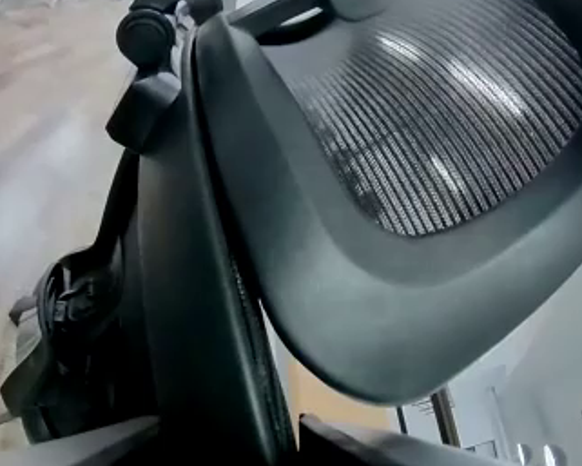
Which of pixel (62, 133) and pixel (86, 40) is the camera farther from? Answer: Pixel (86, 40).
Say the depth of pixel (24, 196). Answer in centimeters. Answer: 82 cm.
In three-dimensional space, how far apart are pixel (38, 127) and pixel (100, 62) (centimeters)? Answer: 122 cm.
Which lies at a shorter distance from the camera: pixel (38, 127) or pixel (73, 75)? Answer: Pixel (38, 127).
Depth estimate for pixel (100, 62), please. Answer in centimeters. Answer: 181 cm.
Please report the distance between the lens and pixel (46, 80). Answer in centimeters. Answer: 120 cm.
